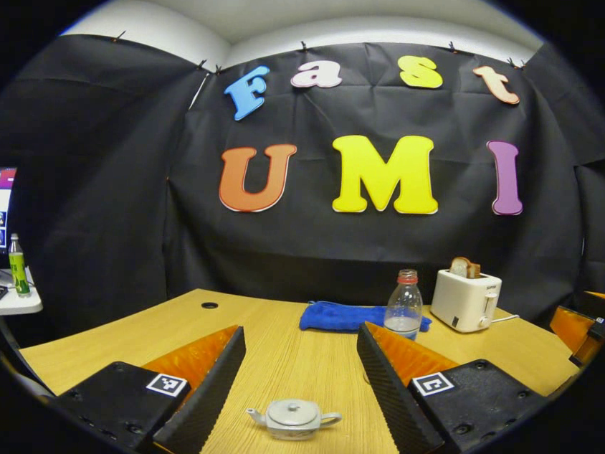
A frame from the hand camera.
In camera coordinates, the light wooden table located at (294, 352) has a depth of 0.398 meters.
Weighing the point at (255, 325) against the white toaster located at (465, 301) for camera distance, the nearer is the white toaster located at (465, 301).
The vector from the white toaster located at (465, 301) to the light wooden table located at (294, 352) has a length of 0.409 meters.
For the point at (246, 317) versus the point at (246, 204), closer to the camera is the point at (246, 317).
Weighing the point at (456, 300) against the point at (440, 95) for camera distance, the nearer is the point at (456, 300).
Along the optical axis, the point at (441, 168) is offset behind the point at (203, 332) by 0.192 meters.
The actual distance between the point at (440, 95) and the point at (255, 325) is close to 1.093 meters.
